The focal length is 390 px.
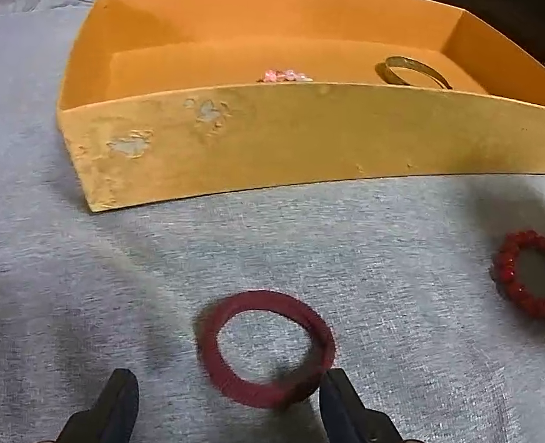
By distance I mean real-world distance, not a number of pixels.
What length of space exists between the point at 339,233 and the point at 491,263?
0.09m

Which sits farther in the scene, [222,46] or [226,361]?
[222,46]

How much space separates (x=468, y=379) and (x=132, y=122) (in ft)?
0.57

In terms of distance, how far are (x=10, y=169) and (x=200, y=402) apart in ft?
0.59

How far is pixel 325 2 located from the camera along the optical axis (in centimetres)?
30.8

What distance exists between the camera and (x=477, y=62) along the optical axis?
13.22 inches

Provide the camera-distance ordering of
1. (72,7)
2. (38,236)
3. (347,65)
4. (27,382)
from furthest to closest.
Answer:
(72,7) → (347,65) → (38,236) → (27,382)

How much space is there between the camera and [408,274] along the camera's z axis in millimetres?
169

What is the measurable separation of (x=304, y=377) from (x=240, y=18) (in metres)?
0.29

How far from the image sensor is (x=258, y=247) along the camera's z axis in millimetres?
170

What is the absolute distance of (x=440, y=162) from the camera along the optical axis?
0.21 meters

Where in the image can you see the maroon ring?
[211, 356]

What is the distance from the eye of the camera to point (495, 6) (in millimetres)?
786

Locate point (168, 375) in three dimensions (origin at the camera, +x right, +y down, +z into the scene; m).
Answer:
(-0.037, 0.055, 0.127)

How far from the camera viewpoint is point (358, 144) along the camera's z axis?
187 millimetres

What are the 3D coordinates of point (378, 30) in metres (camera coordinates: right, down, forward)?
(0.109, -0.192, 0.339)

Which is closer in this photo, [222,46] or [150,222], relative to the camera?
[150,222]

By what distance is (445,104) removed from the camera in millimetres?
176
